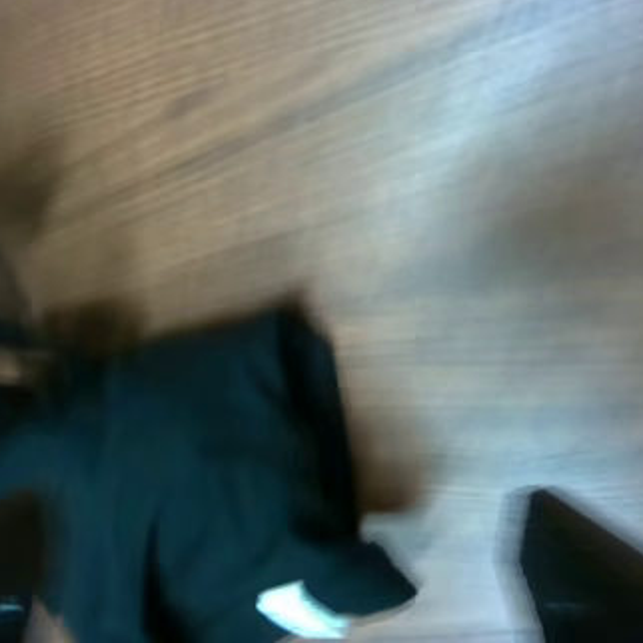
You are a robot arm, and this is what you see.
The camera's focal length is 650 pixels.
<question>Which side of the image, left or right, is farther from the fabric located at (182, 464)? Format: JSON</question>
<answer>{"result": "right"}</answer>
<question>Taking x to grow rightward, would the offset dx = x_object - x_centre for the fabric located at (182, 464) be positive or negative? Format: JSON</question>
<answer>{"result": "negative"}</answer>
